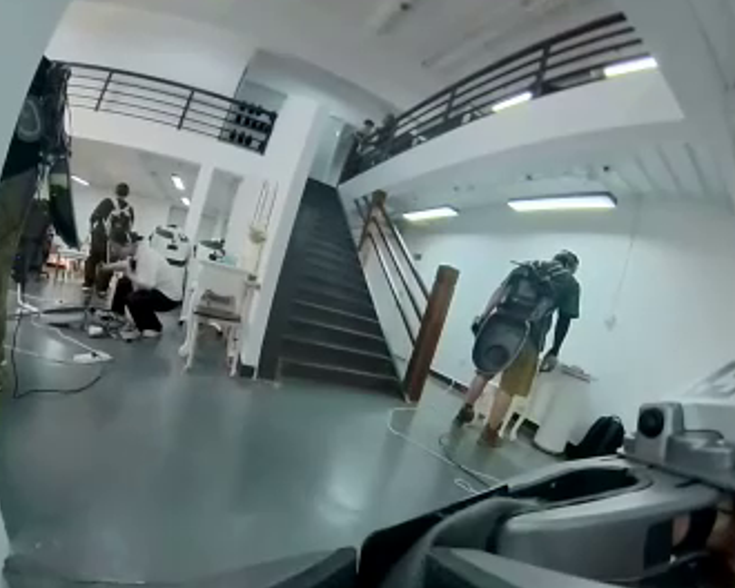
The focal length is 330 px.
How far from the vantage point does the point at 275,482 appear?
1119 millimetres

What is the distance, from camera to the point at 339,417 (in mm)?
1993

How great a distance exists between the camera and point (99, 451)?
0.962m

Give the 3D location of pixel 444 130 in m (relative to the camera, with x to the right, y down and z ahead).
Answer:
(0.900, -2.025, 4.064)

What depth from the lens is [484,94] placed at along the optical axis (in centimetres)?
348.1

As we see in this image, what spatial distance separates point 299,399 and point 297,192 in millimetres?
1420

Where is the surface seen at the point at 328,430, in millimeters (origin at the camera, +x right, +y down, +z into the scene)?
(-225, 753, 1750)

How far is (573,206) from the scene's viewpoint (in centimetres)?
288.7

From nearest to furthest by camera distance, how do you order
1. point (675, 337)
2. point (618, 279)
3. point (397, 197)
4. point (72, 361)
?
1. point (72, 361)
2. point (675, 337)
3. point (618, 279)
4. point (397, 197)

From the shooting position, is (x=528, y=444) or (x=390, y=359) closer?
(x=528, y=444)

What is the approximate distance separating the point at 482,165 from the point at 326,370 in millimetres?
2479

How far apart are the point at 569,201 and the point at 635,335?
4.344ft

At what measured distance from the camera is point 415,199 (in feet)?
17.042

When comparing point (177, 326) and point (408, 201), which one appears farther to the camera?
point (408, 201)

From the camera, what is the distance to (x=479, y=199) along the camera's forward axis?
4.500 meters

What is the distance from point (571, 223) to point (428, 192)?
1995 millimetres

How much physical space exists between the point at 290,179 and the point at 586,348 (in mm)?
2863

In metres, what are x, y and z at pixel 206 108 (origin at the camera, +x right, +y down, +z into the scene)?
(-2.802, -3.413, 5.659)

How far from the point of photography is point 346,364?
2.927 meters

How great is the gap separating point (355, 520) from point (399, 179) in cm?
404.9

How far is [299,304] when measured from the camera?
3257 mm

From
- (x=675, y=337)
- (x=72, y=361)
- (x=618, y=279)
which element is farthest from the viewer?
(x=618, y=279)

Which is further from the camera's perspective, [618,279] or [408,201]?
[408,201]
